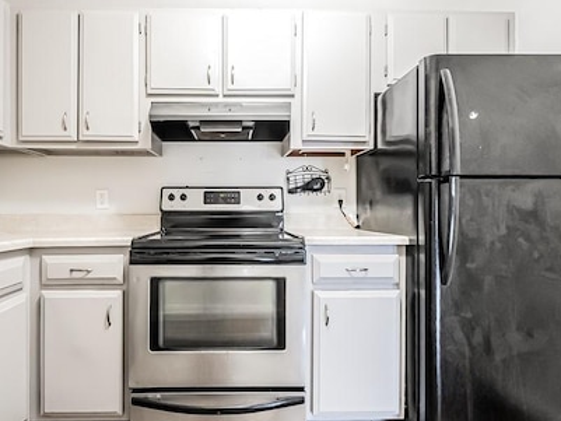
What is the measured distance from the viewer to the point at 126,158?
2603 mm

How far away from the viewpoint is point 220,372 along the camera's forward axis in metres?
1.92

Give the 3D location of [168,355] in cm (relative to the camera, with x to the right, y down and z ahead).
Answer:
(-48, 62, 190)

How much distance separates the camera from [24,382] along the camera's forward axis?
6.02 feet

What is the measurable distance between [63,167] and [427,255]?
79.7 inches

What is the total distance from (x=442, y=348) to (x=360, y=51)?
1.50 meters

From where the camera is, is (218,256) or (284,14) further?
(284,14)

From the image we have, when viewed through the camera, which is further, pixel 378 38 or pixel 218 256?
pixel 378 38

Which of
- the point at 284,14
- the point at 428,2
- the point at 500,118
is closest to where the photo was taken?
the point at 500,118

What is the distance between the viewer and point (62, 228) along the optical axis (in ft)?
8.34

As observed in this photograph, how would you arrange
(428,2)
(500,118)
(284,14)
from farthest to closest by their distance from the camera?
(428,2) → (284,14) → (500,118)

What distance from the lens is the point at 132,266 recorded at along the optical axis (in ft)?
6.23

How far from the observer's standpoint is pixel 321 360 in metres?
2.04

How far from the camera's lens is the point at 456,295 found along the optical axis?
1869 mm

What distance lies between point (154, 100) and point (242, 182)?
0.70 m

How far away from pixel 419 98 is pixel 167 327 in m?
1.43

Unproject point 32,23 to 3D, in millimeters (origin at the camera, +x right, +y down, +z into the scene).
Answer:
(-1261, -955, 2188)

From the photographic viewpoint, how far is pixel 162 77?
7.50ft

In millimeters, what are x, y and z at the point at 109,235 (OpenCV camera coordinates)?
(-801, 118, 2057)

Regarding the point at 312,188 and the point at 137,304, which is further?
the point at 312,188

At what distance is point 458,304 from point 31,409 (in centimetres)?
185

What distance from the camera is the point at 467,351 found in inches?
73.7

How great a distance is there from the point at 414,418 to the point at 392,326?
384mm
